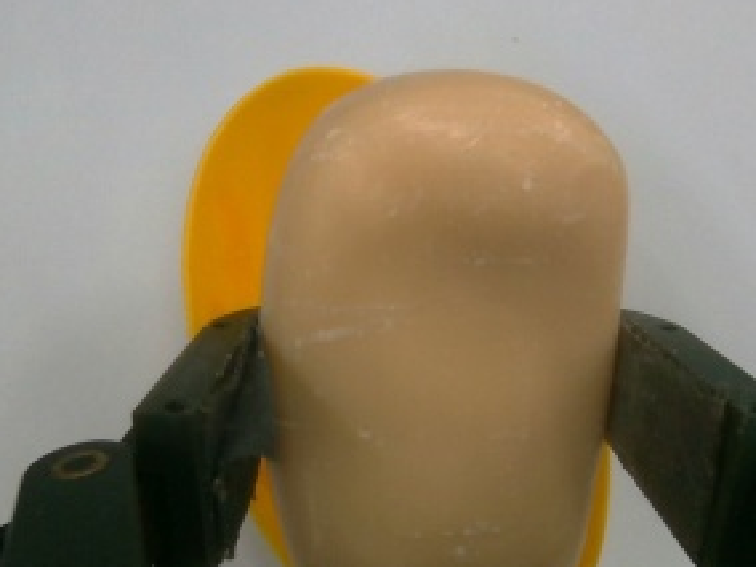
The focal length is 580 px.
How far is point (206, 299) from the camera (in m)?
0.111
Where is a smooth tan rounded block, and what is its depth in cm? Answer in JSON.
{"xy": [448, 246], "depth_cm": 7.5}
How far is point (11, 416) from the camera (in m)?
0.162
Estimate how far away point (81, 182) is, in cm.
18.2
